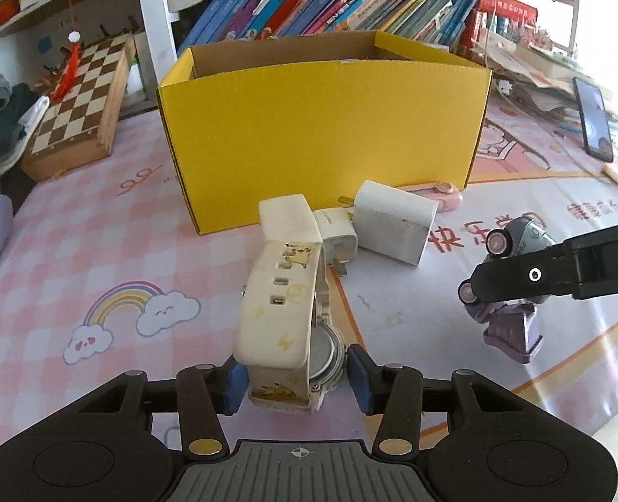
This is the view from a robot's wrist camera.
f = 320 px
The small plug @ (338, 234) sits 7.8 in from the camera.
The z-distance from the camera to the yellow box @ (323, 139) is 8.2 in.
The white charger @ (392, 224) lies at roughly 7.7 in from the camera.
